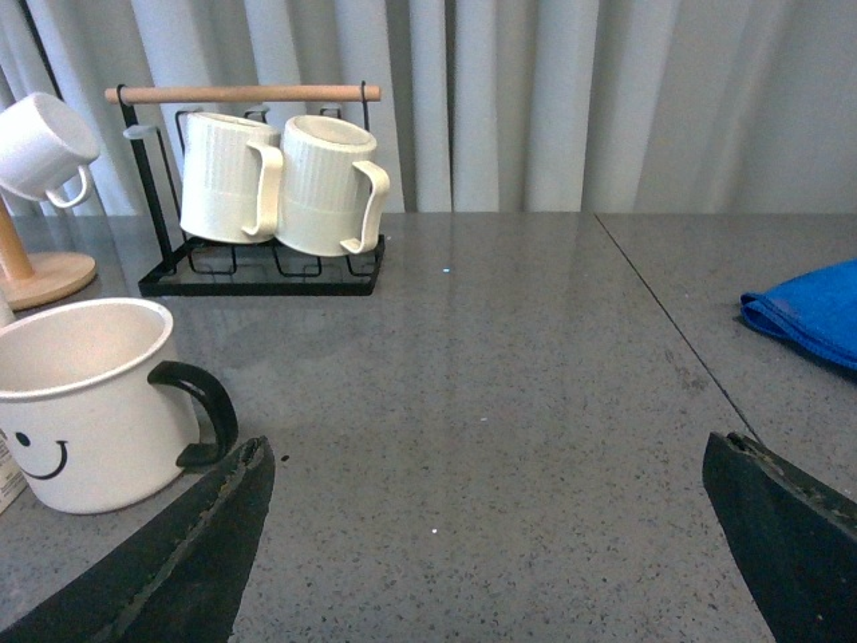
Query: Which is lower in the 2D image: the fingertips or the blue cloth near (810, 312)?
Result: the fingertips
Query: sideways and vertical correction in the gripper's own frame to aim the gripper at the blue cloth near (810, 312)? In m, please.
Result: right by 0.281 / down by 0.121
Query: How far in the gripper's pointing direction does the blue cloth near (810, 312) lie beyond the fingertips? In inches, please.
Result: 11.0
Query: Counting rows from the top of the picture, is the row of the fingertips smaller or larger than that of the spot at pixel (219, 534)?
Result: smaller
